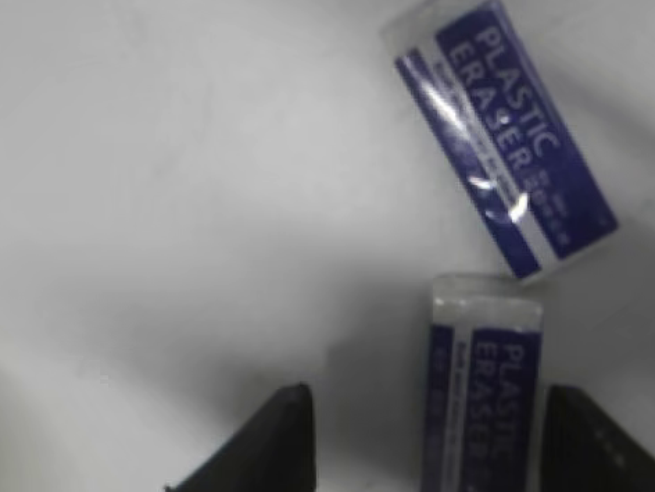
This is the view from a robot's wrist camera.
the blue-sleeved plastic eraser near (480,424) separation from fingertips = 1.1 centimeters
